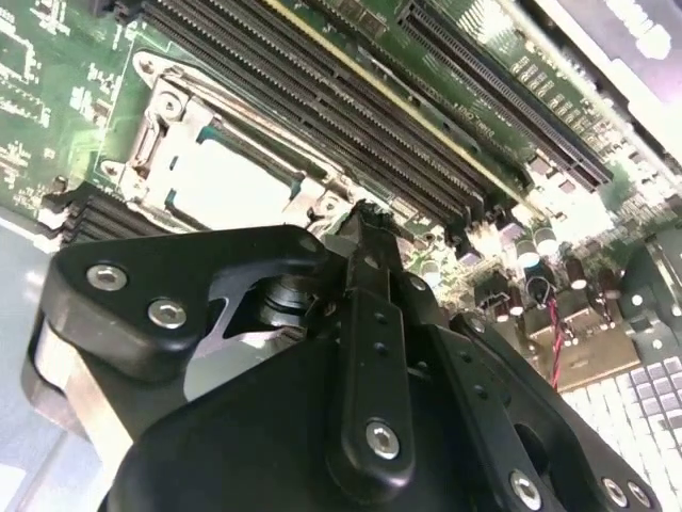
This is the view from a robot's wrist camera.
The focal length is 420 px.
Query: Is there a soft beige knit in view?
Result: No
